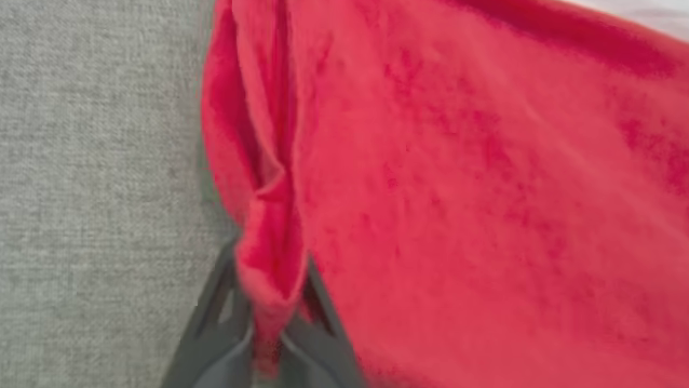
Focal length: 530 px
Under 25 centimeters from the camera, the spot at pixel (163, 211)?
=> yes
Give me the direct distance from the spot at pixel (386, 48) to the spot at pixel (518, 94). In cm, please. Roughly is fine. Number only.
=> 4
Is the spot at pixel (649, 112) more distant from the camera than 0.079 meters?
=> yes
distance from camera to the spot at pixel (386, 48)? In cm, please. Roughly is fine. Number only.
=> 15
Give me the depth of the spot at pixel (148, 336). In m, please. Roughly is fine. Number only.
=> 0.10
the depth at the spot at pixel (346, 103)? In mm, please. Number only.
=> 139
